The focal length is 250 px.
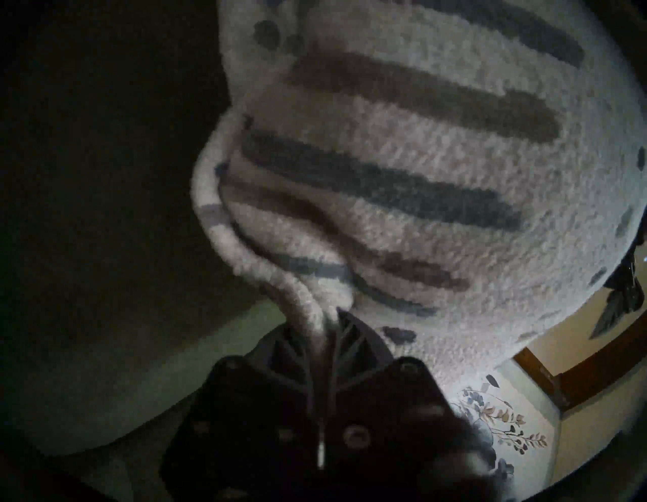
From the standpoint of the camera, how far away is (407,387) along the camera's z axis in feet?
0.21

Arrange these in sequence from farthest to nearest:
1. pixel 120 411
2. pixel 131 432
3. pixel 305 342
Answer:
1. pixel 131 432
2. pixel 120 411
3. pixel 305 342

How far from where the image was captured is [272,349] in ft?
0.27

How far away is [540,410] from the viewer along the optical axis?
1.34 m

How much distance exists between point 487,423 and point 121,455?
162.1 cm

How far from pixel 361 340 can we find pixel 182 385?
45.9 cm

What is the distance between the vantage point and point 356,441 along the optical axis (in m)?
0.05

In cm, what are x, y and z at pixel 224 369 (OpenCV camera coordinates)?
(-2.9, 3.7, 7.2)

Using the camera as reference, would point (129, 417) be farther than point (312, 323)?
Yes

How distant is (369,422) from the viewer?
0.181 feet

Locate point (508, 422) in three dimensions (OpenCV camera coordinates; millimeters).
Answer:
(1112, 1020, 1168)

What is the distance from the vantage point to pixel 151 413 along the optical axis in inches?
14.67

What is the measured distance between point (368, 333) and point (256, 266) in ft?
0.17

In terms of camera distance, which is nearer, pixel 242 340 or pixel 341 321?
pixel 341 321

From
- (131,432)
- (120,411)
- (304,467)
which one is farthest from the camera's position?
(131,432)

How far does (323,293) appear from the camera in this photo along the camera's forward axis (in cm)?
9.9

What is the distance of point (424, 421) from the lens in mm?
54

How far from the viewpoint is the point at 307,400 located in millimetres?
64

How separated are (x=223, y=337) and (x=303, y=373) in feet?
1.24

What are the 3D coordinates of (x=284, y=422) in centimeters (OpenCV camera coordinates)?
(-0.8, 4.3, 5.6)

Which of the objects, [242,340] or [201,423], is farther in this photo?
[242,340]

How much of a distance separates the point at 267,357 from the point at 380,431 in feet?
0.14
